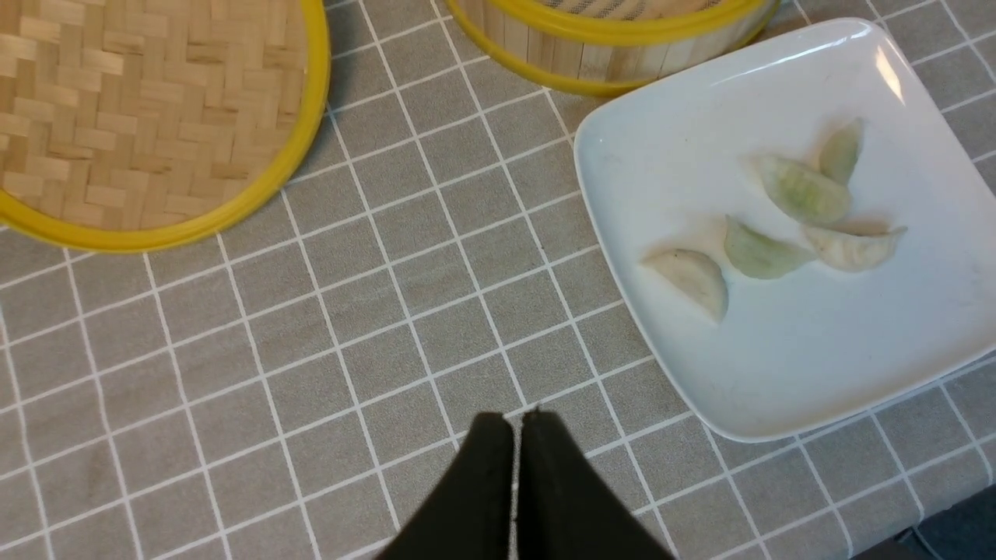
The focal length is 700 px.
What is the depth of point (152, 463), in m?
0.417
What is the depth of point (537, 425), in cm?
10.9
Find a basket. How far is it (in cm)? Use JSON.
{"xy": [593, 47], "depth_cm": 43.0}
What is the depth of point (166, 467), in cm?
41.6
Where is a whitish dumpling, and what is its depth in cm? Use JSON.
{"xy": [686, 267], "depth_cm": 42.6}
